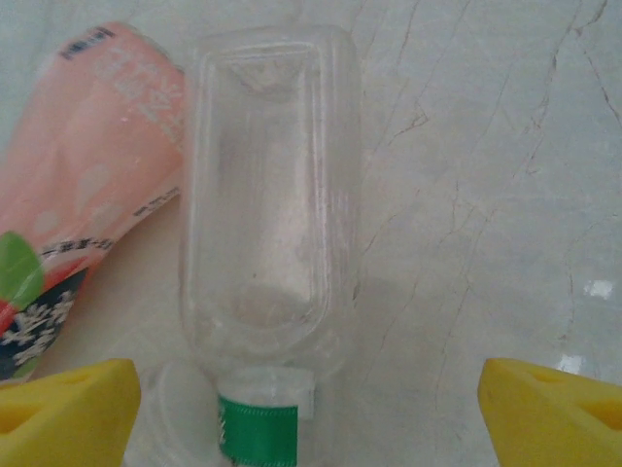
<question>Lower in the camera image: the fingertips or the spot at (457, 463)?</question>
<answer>The spot at (457, 463).</answer>
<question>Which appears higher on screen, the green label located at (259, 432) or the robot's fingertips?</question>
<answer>The robot's fingertips.</answer>
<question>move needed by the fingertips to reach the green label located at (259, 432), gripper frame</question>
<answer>Left: 1.5 centimetres, down: 3.1 centimetres and forward: 0.8 centimetres.</answer>
